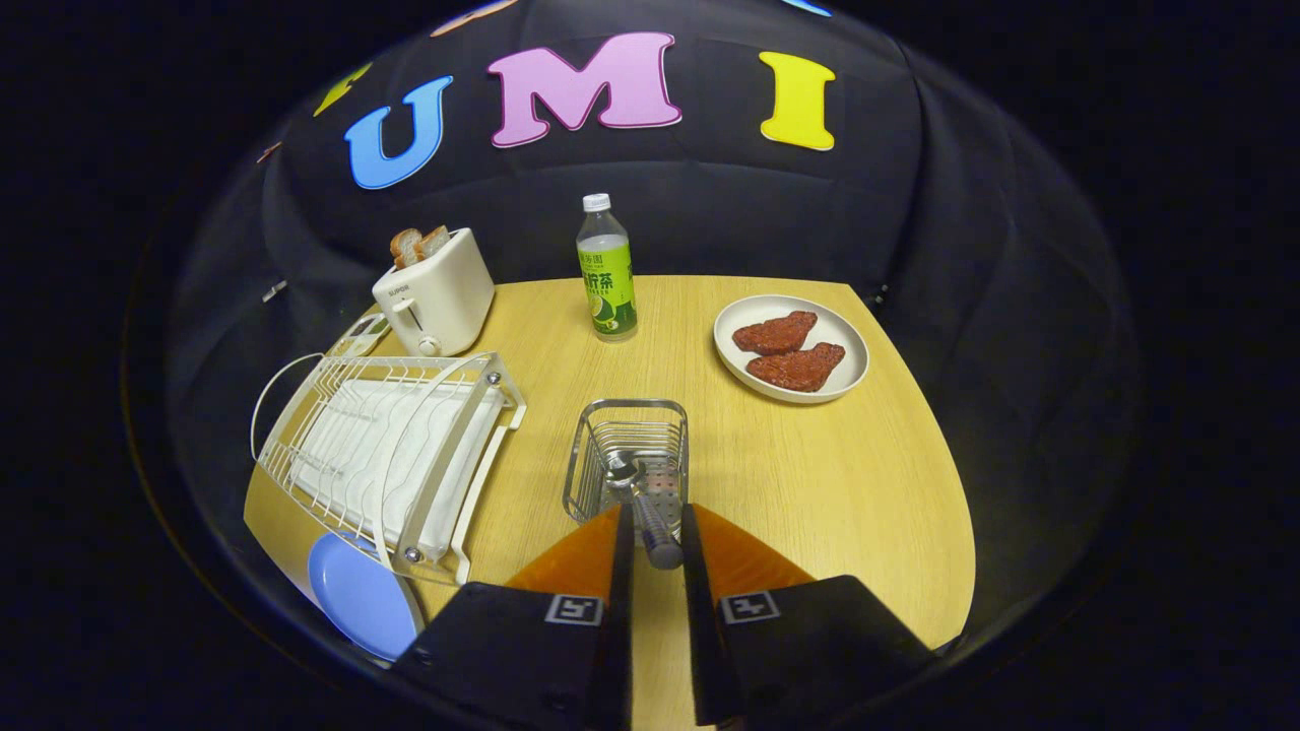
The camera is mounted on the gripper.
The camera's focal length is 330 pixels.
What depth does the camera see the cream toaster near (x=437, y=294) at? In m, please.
0.351 m

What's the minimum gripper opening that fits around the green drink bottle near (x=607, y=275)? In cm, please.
5.8 cm

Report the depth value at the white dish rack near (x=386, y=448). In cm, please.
29.2 cm

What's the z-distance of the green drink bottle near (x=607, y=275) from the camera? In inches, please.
14.0 in

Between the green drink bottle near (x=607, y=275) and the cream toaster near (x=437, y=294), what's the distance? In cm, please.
23.2 cm

